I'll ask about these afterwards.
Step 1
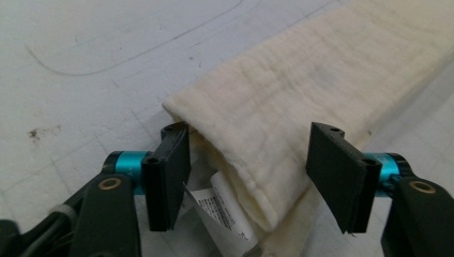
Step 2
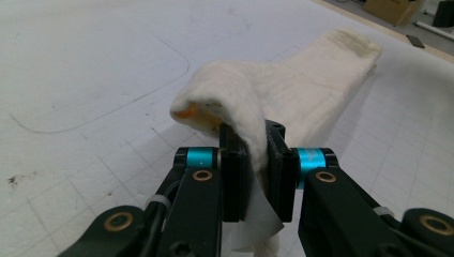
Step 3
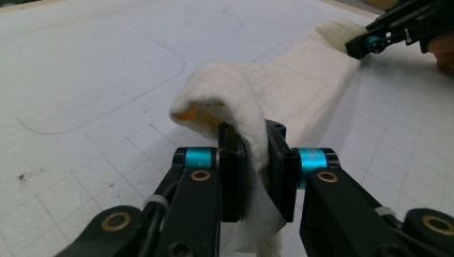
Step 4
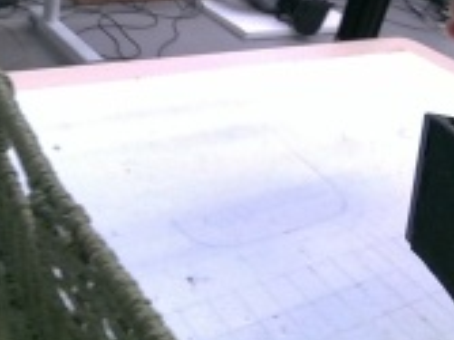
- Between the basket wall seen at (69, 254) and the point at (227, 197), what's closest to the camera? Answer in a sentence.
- It's the basket wall seen at (69, 254).
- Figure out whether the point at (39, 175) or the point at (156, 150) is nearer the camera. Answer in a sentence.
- That would be the point at (39, 175).
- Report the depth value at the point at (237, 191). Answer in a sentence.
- The point at (237, 191) sits about 44.4 cm away.
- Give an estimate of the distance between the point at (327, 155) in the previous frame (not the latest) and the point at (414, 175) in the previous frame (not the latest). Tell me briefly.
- 13.7 cm
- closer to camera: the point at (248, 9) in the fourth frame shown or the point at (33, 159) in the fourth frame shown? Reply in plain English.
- The point at (33, 159) in the fourth frame shown, by the look of it.
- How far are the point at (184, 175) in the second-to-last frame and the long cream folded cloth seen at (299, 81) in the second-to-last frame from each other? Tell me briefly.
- Looks like 17.1 cm.
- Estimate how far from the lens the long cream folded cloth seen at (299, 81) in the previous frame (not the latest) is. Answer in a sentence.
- Its depth is about 21.1 cm.
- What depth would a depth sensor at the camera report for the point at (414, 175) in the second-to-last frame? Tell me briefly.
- About 16.9 cm.
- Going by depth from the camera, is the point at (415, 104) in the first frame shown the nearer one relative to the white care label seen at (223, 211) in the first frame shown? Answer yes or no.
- no
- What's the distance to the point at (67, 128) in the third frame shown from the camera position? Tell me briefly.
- Close to 16.6 cm.
